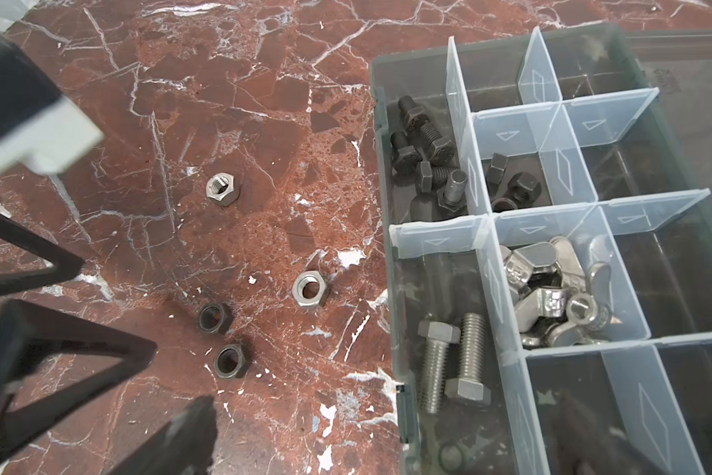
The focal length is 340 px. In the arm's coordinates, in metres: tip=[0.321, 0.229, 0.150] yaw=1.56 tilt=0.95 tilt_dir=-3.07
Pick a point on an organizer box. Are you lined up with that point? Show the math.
Organizer box: at (384, 176)
Spot straight below the gripper: (398, 410)
Error right in the image ≈ -0.005 m
Error up in the image ≈ 0.131 m
Image right, in the arm's axes = (cos(yaw), sin(yaw)) = (cos(1.56), sin(1.56)) = (0.011, 1.000)
Image up, in the arm's axes = (-sin(yaw), cos(yaw)) = (-1.000, 0.011)
Move = error right × image right + error up × image up = -0.005 × (0.011, 1.000) + 0.131 × (-1.000, 0.011) = (-0.131, -0.004) m
Target = tip + move = (0.321, 0.229) + (-0.131, -0.004) = (0.190, 0.225) m
Length of the move = √((-0.131)² + (-0.004)²) = 0.131 m
Lined up (within 0.02 m)? 0.131 ≥ 0.02, so no
